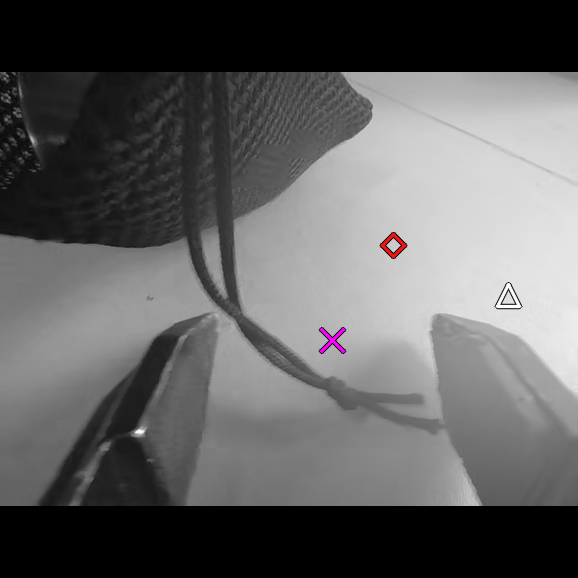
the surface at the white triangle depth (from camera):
5 inches
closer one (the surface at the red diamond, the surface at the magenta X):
the surface at the magenta X
